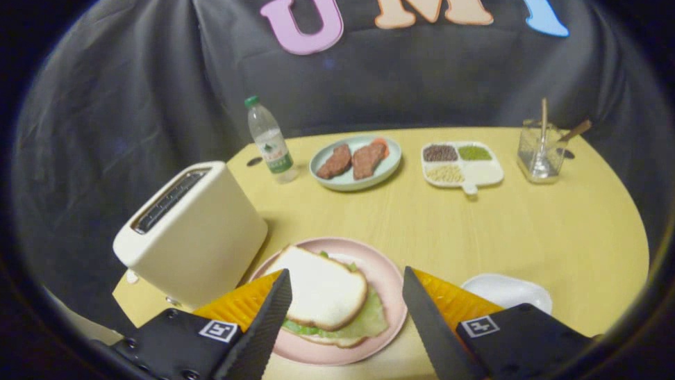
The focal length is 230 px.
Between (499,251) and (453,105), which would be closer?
(499,251)

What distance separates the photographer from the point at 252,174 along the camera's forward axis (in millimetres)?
612

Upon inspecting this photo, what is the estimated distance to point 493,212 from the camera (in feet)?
0.998

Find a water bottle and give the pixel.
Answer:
[269, 141]

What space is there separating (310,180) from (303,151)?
163 millimetres

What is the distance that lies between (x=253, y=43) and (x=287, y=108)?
1.079ft

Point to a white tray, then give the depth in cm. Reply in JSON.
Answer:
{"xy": [507, 291], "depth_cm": 18.7}

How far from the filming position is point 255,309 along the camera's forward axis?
9.2 centimetres

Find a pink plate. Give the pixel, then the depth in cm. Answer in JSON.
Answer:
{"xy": [386, 273], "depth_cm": 26.2}

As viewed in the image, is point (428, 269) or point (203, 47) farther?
point (203, 47)

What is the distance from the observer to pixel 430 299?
3.74 inches

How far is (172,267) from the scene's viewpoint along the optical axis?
7.95 inches

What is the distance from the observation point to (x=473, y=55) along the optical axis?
433mm

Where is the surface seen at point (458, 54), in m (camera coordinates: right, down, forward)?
(0.328, -0.428, 0.451)

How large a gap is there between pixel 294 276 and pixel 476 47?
72.8 cm

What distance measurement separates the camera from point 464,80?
503 millimetres

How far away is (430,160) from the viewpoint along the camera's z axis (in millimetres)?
428

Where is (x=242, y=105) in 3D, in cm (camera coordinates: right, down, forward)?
(-38.4, -38.4, 79.7)

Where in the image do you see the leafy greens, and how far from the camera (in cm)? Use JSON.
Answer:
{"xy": [367, 323], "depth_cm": 20.3}

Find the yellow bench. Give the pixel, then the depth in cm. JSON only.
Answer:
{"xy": [525, 231], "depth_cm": 25.4}

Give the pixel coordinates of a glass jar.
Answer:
(539, 151)

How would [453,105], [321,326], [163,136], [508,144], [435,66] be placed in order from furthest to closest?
[163,136]
[453,105]
[435,66]
[508,144]
[321,326]

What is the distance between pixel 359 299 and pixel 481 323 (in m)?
0.186
